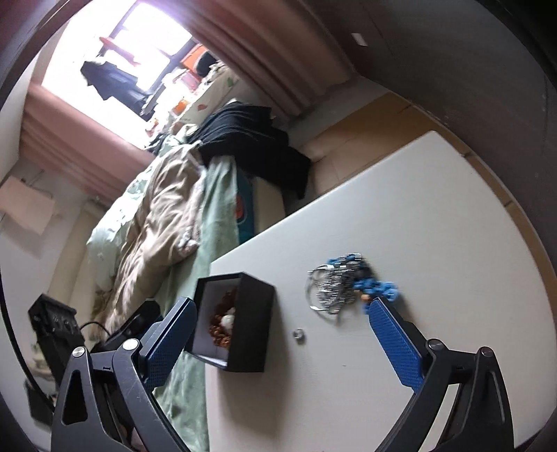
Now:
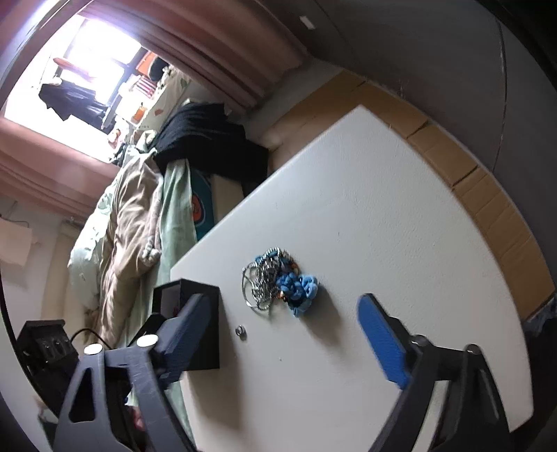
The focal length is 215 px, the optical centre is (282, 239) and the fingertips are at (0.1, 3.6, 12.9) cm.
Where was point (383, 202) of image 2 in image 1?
[458, 220]
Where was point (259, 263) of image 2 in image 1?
[333, 266]
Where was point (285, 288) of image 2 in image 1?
[372, 292]
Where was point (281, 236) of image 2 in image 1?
[357, 241]
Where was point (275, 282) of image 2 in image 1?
[352, 286]
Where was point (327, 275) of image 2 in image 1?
[405, 284]
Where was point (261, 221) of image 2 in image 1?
[334, 224]
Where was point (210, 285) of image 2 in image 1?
[265, 283]
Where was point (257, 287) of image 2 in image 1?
[328, 289]
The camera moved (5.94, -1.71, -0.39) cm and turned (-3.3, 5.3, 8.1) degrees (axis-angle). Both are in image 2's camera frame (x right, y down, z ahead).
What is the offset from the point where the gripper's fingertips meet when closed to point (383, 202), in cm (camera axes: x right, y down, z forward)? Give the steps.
In image 1: (458, 220)
Lens distortion: too large to triangulate
Estimated depth ≈ 16.6 cm
Right of the camera ≈ 8.6 cm
Down from the camera ≈ -3.1 cm
From the fingertips = (right, down, depth) − fingertips = (8.6, -3.1, 16.6) − (0.1, 3.6, 12.9) = (8.5, -6.7, 3.7) cm
Would the fingertips close on that exact spot? no
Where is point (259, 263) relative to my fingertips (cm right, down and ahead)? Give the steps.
In image 1: (333, 266)
Lens distortion: small
Corrected for the turn = (333, 266) rotated by (3.3, -5.3, -8.1) degrees = (315, 247)
Shift in x = 315 − 259 = 56 px
Pixels from centre = 315 − 282 = 33 px
Depth = (focal length × move right − pixels from centre × move ahead) ÷ shift = (215 × 5.94 − 33 × (-0.39)) ÷ 56 = (1277.1 − (-12.87)) ÷ 56 = 1289.97 ÷ 56 = 23.0 cm
Right of the camera = (x − centre x) × depth ÷ focal length = (259 − 282) × 23.0 ÷ 215 = -2.5 cm
Down from the camera = (y − centre y) × depth ÷ focal length = (263 − 239) × 23.0 ÷ 215 = 2.6 cm
From the fingertips = (right, down, depth) − fingertips = (-2.5, 2.6, 23.0) − (0.1, 3.6, 12.9) = (-2.6, -1.0, 10.1) cm
Would the fingertips close on that exact spot? no
